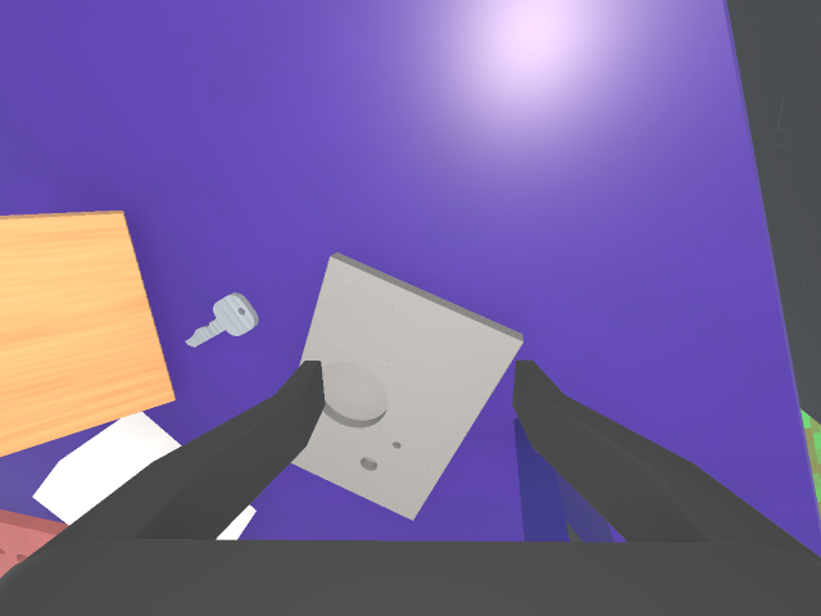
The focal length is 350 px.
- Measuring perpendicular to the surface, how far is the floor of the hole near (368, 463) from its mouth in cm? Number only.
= 0.6
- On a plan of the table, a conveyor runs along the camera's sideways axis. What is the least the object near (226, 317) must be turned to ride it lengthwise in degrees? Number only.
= 30
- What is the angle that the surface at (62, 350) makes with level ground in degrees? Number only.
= 51
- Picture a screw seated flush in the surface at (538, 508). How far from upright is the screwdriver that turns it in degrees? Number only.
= 90
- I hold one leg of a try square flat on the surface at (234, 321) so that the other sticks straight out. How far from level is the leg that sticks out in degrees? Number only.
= 90
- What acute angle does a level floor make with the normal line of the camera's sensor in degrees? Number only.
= 64
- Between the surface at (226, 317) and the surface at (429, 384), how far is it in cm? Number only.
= 10.9
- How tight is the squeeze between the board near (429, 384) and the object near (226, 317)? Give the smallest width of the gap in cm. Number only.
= 3.0
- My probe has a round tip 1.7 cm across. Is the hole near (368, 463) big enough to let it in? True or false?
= false
